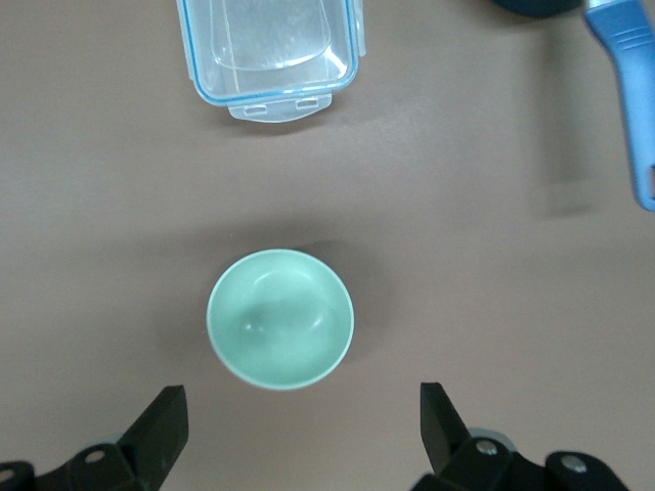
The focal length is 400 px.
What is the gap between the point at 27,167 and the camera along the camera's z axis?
38.2 cm

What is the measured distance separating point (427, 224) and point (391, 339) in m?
0.124

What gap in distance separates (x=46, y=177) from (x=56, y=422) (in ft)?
0.864

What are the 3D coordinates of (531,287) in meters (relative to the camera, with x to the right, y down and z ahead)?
(0.206, 0.042, 0.402)

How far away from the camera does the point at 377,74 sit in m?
0.367

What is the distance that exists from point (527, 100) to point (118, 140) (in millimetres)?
392

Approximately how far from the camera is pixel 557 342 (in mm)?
410

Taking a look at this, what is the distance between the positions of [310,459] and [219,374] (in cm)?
13.8

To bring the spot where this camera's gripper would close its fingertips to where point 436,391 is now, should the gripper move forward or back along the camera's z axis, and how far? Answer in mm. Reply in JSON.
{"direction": "back", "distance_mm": 26}

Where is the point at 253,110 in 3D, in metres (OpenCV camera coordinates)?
(-0.063, -0.112, 0.326)

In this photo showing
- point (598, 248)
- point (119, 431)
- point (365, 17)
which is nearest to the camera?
point (365, 17)

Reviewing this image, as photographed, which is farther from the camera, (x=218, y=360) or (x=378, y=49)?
(x=218, y=360)

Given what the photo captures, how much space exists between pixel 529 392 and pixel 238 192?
1.208ft

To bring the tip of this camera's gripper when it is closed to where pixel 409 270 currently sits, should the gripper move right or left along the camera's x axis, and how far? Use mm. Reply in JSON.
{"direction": "right", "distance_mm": 92}

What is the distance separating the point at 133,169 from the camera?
0.383 m

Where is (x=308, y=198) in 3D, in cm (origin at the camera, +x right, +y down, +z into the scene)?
(-2.1, -4.7, 39.0)

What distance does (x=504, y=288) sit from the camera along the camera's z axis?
15.88 inches

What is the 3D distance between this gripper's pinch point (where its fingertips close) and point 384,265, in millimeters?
250

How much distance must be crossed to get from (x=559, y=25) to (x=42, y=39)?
47.4 centimetres

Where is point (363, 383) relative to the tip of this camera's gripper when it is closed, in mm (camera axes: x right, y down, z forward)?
(47, 84, 255)

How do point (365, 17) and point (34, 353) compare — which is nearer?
point (365, 17)

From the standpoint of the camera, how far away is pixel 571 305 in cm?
40.4

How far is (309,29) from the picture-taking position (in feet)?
1.100

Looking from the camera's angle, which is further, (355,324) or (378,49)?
(355,324)

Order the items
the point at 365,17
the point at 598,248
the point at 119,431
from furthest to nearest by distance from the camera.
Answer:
the point at 119,431, the point at 598,248, the point at 365,17

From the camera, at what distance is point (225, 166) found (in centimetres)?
38.4

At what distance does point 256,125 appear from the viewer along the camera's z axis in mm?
377
